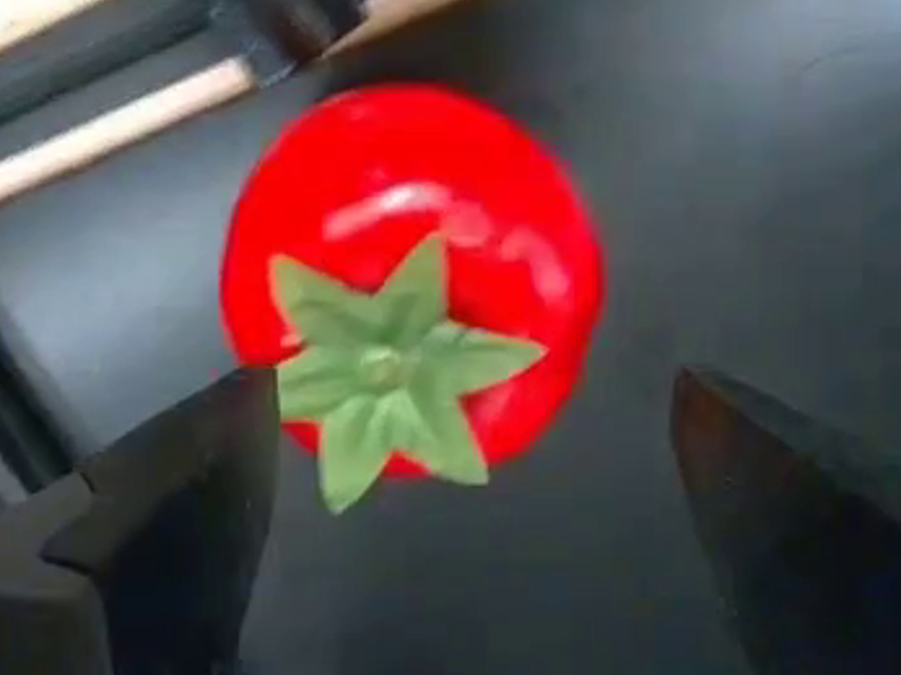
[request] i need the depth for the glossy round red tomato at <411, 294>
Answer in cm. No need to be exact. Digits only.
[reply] 12
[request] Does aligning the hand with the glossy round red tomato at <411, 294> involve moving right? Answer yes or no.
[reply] no
